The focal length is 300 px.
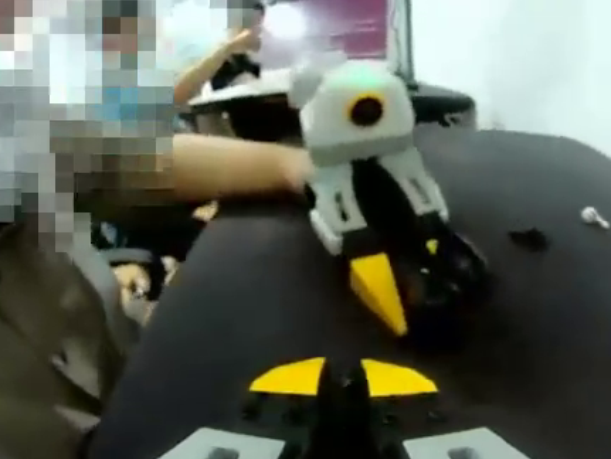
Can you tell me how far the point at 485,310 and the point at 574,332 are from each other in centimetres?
6.2

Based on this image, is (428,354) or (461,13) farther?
(461,13)

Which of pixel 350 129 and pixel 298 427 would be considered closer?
pixel 298 427

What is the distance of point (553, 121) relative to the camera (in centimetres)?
54.9

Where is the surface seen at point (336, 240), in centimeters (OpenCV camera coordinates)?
(1.9, 0.6, 18.0)

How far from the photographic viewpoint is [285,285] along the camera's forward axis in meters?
0.20

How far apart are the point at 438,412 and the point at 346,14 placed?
709mm

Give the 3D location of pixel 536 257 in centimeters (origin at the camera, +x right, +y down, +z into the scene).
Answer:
(17.4, 2.3, 17.8)

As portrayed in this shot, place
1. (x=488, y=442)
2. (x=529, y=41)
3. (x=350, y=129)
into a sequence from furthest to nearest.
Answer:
(x=529, y=41) > (x=350, y=129) > (x=488, y=442)

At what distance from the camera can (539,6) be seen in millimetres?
445

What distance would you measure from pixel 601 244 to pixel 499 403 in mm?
198

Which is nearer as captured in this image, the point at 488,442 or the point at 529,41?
the point at 488,442

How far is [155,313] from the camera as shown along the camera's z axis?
0.19 metres

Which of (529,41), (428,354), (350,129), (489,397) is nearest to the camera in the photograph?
(489,397)

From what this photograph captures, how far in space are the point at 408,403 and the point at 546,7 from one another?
3.040 feet

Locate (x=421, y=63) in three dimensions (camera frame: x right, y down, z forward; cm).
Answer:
(74.0, -111.2, 165.6)

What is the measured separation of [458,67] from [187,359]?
58.19 inches

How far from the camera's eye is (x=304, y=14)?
0.60 m

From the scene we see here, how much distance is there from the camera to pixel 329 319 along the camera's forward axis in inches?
6.60

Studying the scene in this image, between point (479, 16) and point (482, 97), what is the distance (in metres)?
0.34

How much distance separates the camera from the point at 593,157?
1.157 feet

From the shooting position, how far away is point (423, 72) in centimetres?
167.5

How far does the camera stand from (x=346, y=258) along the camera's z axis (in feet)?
0.56
